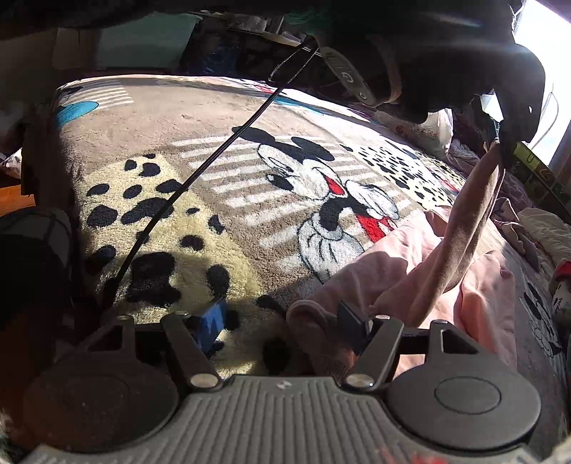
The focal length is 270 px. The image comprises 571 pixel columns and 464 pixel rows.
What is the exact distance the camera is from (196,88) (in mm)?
476

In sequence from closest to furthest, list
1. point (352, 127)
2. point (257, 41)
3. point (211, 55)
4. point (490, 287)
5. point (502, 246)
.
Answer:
point (490, 287) < point (502, 246) < point (352, 127) < point (211, 55) < point (257, 41)

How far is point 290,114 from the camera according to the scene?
1.742 feet

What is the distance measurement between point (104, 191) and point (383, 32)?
0.766 ft

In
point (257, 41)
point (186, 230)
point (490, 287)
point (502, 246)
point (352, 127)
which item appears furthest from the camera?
point (257, 41)

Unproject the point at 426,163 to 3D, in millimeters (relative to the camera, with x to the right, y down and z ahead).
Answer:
(501, -269, 796)

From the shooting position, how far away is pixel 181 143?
271mm

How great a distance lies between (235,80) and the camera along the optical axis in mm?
681

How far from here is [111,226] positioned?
0.549ft

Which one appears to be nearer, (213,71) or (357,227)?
(357,227)

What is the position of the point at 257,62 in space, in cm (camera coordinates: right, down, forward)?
(-14.1, -103.4, 128.3)

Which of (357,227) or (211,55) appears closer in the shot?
(357,227)

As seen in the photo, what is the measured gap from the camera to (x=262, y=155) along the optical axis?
310 mm

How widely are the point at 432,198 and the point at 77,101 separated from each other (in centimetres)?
66.9

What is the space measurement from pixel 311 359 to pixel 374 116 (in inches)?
48.63

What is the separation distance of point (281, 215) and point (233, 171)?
0.08m

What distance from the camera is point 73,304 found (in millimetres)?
134

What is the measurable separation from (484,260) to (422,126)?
933 mm

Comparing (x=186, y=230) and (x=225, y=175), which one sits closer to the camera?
(x=186, y=230)

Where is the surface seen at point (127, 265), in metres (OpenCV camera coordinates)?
(-0.100, 0.016, 0.151)

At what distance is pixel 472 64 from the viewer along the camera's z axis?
0.11 metres

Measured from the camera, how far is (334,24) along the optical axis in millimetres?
105

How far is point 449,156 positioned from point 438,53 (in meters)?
1.28
